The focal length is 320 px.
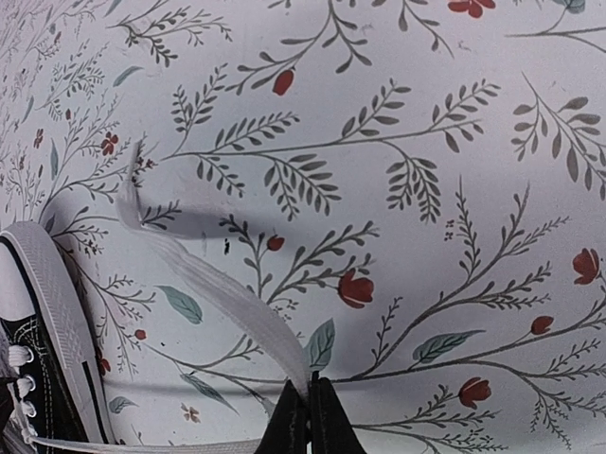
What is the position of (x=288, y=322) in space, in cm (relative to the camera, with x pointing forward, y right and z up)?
(11.1, -0.6, -3.4)

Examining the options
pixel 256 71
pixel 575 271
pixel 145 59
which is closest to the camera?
pixel 575 271

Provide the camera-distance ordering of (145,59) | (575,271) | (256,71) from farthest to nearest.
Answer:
(145,59), (256,71), (575,271)

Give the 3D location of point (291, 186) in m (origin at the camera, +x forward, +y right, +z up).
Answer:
(0.112, -0.005, 0.013)

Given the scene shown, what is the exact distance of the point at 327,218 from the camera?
10.7 cm

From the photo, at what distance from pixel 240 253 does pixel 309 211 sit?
0.099 ft

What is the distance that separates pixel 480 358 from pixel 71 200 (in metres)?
0.216

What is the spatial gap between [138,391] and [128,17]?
21.5cm

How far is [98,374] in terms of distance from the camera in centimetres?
14.5

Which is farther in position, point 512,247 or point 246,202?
point 246,202

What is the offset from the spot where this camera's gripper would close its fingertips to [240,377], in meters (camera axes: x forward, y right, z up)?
(0.024, -0.027, -0.009)

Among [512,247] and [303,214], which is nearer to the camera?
[512,247]

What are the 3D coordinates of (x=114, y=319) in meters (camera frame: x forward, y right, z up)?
(0.143, -0.099, -0.049)

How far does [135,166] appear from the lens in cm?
13.8

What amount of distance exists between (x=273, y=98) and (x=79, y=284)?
5.88 inches

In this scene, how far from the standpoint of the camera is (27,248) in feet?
0.422

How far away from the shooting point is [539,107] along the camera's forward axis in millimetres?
83

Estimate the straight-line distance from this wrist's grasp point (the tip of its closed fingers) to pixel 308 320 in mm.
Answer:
25

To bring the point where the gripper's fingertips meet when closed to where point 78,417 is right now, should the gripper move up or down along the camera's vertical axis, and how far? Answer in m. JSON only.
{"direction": "down", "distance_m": 0.053}

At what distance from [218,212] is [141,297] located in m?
0.060

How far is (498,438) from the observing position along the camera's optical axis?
0.084 m

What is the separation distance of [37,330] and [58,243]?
2.50 inches

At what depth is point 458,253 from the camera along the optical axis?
9.3 cm

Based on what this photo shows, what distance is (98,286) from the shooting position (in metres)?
0.147

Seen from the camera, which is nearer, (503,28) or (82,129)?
(503,28)

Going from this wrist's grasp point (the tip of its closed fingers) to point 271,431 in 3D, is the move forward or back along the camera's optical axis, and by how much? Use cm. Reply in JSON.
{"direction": "back", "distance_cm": 3.0}

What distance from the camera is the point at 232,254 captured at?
119 millimetres
